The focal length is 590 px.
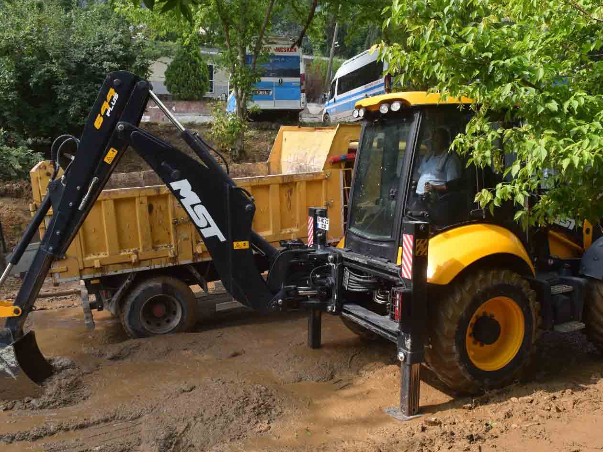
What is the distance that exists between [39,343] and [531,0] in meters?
6.01

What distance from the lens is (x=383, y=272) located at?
4.87 m

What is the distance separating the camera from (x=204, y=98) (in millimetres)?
23928

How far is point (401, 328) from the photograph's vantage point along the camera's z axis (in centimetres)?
452

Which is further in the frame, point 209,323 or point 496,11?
point 209,323

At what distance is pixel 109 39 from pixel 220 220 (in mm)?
11113

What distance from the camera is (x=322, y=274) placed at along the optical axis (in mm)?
5503

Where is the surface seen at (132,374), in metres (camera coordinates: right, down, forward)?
(-1.64, 1.44, 5.63)

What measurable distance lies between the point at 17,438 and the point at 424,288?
335 centimetres

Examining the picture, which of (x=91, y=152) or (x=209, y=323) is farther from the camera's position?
(x=209, y=323)

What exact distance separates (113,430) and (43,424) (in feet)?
1.95

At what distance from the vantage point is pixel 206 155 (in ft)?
17.1

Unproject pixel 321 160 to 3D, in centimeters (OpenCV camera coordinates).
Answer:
(26, -89, 795)

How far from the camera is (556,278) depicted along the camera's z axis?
18.2ft

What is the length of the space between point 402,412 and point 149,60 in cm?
1362

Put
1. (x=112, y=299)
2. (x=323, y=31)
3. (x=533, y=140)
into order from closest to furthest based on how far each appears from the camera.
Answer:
(x=533, y=140), (x=112, y=299), (x=323, y=31)

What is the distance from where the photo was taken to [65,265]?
6.16 meters

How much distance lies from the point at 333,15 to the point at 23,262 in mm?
10538

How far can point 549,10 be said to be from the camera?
3826 mm

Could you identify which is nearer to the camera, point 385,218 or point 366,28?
point 385,218

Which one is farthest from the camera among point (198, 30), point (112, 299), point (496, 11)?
point (198, 30)

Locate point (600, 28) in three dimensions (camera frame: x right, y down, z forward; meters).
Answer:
(1.88, -1.24, 3.73)

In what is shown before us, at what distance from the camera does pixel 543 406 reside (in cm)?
468
